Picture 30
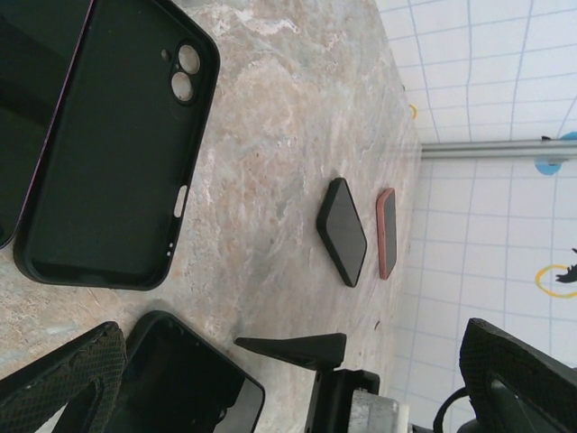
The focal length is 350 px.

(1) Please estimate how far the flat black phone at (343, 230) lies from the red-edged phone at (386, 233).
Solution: Looks like 19 centimeters.
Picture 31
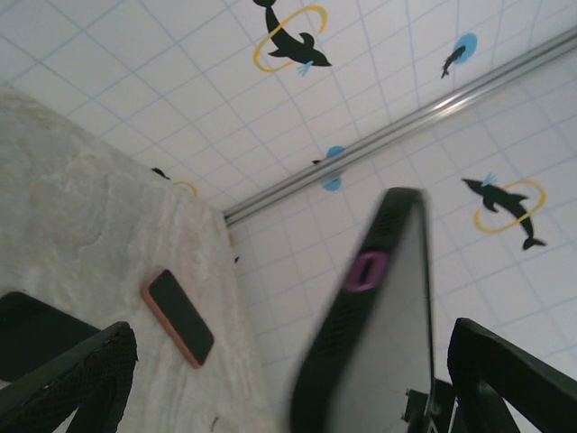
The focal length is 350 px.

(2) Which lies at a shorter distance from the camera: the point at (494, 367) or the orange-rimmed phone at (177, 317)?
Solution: the point at (494, 367)
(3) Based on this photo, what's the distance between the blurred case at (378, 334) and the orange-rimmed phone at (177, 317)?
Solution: Close to 49 centimeters.
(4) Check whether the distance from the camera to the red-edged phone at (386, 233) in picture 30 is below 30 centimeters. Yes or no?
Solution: No
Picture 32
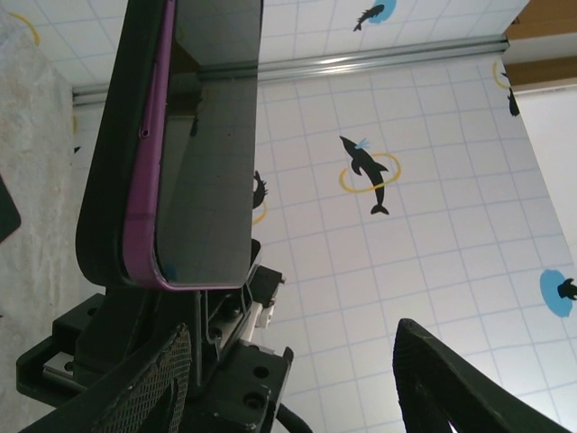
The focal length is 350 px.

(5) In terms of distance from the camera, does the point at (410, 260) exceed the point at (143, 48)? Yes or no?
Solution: Yes
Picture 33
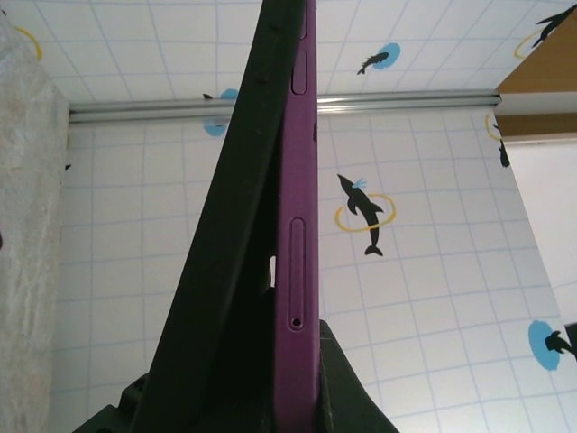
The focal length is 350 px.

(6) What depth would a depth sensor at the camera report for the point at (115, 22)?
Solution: Roughly 53 centimeters from the viewpoint.
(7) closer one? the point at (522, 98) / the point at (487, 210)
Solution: The point at (487, 210) is closest.
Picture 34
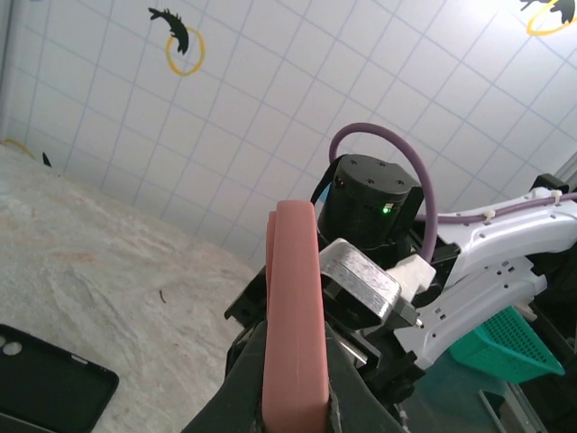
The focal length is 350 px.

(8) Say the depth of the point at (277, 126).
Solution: 68 centimeters, roughly.
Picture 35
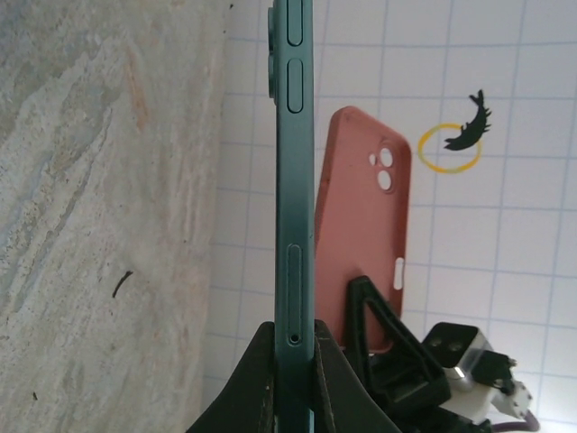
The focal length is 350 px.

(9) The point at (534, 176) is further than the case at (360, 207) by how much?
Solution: Approximately 22 centimeters.
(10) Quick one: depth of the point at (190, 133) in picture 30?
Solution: Around 21 centimeters.
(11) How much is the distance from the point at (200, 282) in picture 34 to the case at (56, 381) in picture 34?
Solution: Close to 26 centimeters.
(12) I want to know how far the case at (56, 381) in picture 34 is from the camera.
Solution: Depth: 37 centimeters.
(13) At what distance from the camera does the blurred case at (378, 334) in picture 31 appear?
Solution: About 8 centimeters from the camera.
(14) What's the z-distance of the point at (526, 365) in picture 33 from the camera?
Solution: About 69 centimeters.
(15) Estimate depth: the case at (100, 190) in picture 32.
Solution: Around 8 centimeters.
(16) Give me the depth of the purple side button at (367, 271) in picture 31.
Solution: 8 centimeters or so.
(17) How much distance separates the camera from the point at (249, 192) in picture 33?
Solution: 7 centimeters or so.
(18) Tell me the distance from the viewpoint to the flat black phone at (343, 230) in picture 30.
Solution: Looks like 41 centimeters.
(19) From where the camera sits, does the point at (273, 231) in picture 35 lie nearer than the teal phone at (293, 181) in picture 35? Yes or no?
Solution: No
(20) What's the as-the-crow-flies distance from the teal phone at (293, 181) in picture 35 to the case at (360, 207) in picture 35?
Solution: I get 17 centimeters.
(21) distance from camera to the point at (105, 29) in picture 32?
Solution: The point at (105, 29) in picture 32 sits about 59 centimeters away.
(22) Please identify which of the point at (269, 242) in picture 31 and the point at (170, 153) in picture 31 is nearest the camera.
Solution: the point at (170, 153) in picture 31
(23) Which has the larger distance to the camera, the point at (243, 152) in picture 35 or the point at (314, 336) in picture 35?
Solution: The point at (243, 152) in picture 35, I'd say.
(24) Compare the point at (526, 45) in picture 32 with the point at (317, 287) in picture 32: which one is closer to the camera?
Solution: Pretty sure it's the point at (317, 287) in picture 32.
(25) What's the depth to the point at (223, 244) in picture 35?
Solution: 51 centimeters, roughly.
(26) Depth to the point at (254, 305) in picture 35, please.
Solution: That's 51 centimeters.
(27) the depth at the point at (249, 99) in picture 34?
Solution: The depth is 65 centimeters.
